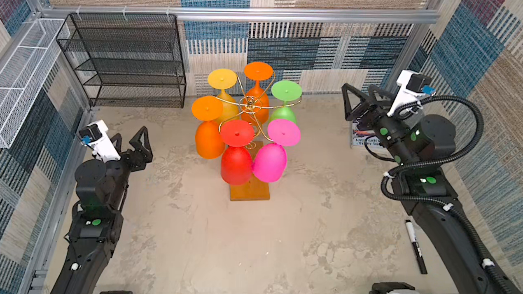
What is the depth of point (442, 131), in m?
0.53
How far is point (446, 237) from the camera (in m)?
0.49
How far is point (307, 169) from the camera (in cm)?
103.2
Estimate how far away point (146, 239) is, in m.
0.89
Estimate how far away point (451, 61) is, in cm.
91.4
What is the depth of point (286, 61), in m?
1.16
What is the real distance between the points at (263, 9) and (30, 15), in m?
0.70
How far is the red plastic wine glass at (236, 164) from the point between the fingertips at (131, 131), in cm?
26.7
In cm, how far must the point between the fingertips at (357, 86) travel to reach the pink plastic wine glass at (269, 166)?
28.0
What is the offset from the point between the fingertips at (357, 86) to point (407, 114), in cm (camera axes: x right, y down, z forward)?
6.0, 6.8, -9.1
